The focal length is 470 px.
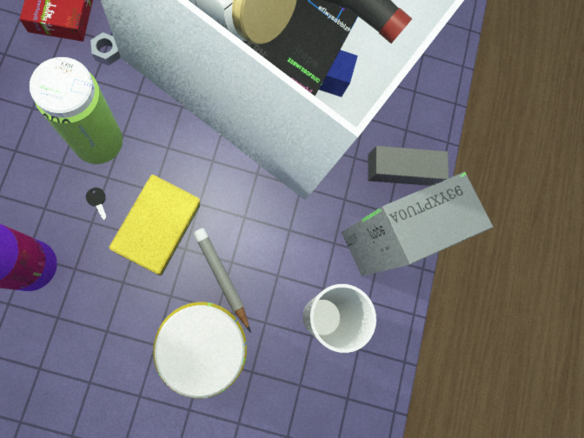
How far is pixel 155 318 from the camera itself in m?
0.54

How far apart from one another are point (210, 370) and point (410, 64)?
0.31 m

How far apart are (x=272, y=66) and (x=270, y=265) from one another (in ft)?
0.86

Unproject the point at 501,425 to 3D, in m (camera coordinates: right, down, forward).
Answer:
(0.513, 0.509, 1.217)

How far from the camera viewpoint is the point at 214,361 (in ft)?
1.35

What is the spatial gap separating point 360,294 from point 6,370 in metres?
0.40

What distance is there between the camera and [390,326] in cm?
58.8

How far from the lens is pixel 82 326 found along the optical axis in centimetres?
52.8

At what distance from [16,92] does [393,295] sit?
0.53 meters

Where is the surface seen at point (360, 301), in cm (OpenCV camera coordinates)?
(7.1, 8.8, 51.0)

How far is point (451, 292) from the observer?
4.145 feet

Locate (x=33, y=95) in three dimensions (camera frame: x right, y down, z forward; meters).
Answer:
(-0.237, -0.113, 0.417)

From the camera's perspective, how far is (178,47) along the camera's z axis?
461 millimetres

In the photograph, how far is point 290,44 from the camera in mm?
519

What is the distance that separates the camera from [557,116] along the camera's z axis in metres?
1.42

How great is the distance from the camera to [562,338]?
1.29 m

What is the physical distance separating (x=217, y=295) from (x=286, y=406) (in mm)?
149
